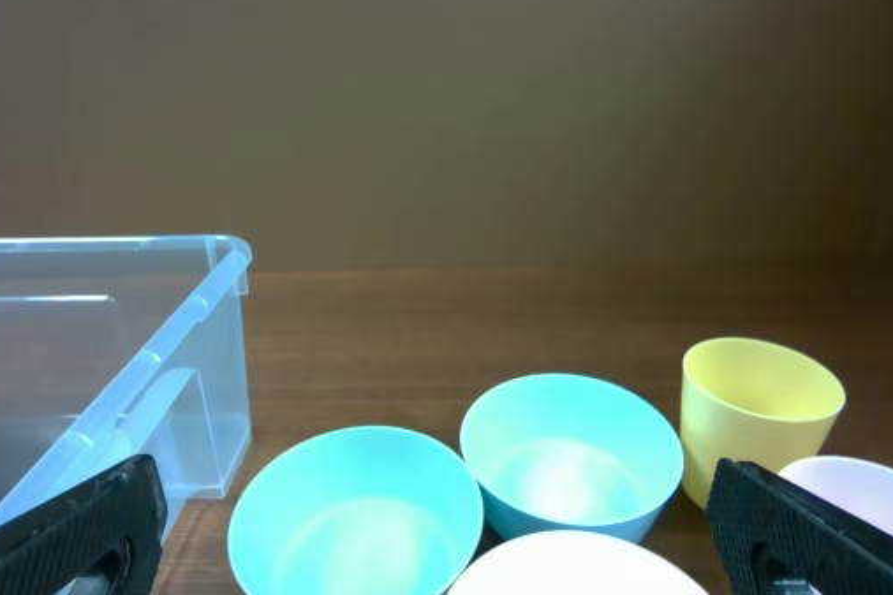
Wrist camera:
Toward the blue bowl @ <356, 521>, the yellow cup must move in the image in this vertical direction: down.
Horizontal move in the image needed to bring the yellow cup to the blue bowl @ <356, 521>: left.
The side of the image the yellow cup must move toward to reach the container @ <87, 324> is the left.
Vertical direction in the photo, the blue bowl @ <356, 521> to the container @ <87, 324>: up.
